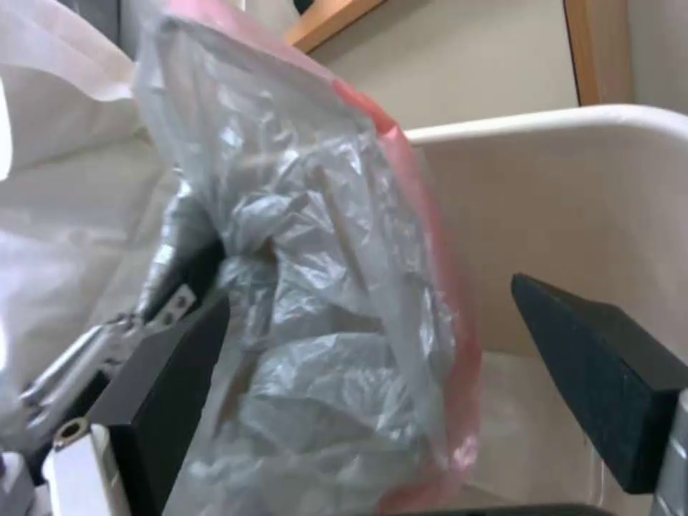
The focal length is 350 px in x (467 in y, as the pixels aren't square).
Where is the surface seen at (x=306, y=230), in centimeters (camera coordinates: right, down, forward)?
(-1.8, -1.0, 16.1)

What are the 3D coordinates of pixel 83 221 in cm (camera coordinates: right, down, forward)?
(-26.7, -2.9, 35.2)

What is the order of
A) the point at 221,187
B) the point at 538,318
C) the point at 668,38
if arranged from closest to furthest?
the point at 538,318 → the point at 221,187 → the point at 668,38

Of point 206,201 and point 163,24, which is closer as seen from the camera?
point 163,24

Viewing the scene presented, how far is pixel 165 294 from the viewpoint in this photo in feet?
0.623

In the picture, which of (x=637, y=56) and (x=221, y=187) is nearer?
(x=221, y=187)

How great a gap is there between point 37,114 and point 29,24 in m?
0.052

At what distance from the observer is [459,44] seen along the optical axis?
0.997 feet

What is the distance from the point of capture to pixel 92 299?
0.358 m

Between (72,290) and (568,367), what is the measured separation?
41.4 cm

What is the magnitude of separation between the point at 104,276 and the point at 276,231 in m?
0.295

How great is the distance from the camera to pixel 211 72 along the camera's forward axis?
0.158 m

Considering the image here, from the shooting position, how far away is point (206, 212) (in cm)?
20.0

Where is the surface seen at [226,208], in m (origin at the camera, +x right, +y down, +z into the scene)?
(-0.064, -0.020, 0.188)

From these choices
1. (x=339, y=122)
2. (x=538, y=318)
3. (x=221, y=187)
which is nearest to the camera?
(x=538, y=318)

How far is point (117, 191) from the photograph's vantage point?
369 mm

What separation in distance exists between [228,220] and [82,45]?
258 millimetres

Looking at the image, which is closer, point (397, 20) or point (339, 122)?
point (339, 122)

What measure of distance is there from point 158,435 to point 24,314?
0.341 metres

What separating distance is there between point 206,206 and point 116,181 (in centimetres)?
24.0

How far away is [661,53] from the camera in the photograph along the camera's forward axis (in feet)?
1.651

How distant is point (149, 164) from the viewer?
38.7 centimetres

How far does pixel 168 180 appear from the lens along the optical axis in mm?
401
